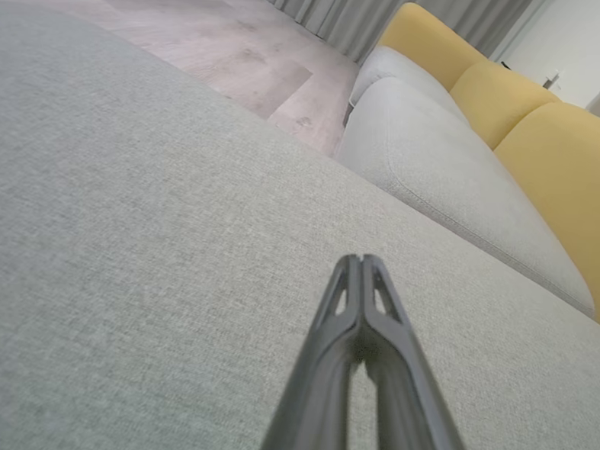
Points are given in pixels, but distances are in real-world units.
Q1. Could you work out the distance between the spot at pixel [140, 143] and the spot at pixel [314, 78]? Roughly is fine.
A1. 2.1 meters.

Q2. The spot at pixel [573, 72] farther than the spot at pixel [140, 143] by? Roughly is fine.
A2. 1.6 meters.

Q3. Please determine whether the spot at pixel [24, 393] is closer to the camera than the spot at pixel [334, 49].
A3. Yes.

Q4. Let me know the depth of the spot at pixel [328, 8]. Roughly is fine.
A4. 3.3 meters.

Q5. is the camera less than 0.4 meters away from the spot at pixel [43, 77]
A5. Yes.

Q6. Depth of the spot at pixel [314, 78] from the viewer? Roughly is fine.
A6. 2.2 meters.

